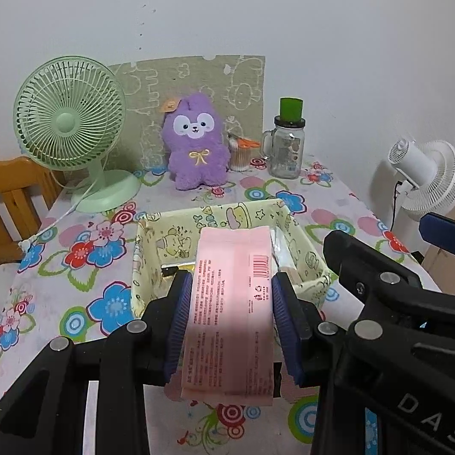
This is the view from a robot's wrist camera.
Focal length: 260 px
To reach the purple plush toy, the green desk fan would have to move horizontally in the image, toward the right.
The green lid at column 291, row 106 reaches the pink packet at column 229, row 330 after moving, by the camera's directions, 13.4 cm left, 27.4 cm down and 42.2 cm back.
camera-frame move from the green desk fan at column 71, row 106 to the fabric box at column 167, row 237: 17.6 cm right, 20.5 cm down and 0.4 cm back
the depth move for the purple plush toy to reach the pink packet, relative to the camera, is closer
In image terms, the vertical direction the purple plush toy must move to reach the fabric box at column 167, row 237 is down.
